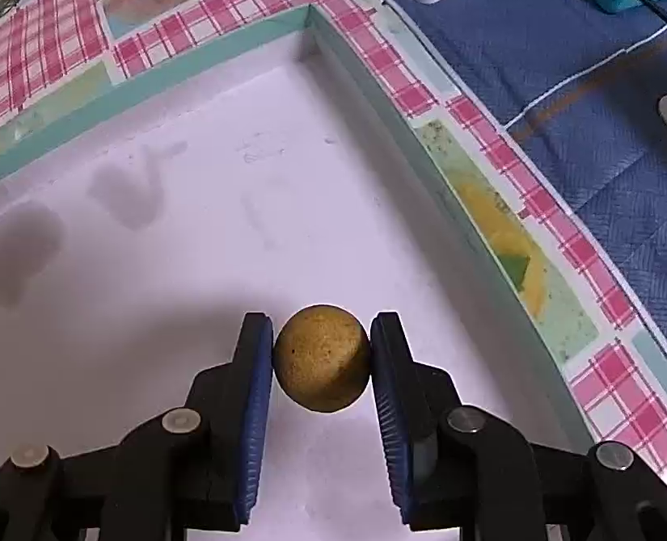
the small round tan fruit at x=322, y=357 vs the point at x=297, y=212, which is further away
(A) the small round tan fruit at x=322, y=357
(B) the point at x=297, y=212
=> B
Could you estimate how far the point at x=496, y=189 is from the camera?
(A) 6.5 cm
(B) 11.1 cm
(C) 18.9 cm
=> C
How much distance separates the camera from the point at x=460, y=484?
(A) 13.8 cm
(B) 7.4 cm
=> B
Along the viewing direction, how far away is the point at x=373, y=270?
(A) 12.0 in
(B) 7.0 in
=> B
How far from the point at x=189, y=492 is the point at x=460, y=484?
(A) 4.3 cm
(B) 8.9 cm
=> A
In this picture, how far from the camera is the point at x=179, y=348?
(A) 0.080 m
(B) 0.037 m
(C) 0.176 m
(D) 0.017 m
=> C
